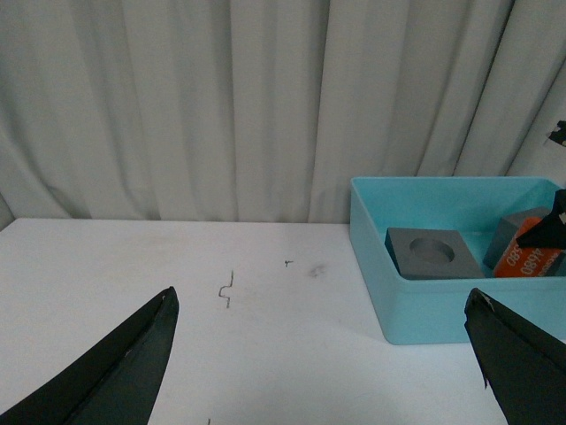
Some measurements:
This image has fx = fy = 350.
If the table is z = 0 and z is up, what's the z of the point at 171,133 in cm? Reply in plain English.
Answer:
Measured up from the table, the point at 171,133 is at 16.4 centimetres.
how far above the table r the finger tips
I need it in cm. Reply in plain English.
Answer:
The fingertips are 25.4 centimetres off the table.
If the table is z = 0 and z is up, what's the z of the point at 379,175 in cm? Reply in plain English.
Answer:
Measured up from the table, the point at 379,175 is at 9.5 centimetres.
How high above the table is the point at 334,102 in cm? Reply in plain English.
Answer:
Measured up from the table, the point at 334,102 is at 21.0 centimetres.
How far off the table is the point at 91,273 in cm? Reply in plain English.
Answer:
Relative to the table, the height of the point at 91,273 is 0.0 centimetres.
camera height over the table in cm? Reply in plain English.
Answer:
The lens's height over the table is 32.5 centimetres.
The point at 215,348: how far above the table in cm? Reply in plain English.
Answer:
Measured up from the table, the point at 215,348 is at 0.0 centimetres.
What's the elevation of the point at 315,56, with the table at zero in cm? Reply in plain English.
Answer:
The point at 315,56 is 26.5 centimetres above the table.
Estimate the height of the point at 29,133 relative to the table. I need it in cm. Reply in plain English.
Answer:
Relative to the table, the height of the point at 29,133 is 15.7 centimetres.
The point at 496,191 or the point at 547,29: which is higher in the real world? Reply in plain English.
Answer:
The one that's higher is the point at 547,29.
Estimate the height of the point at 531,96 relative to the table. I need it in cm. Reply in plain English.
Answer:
The point at 531,96 is 22.0 centimetres above the table.
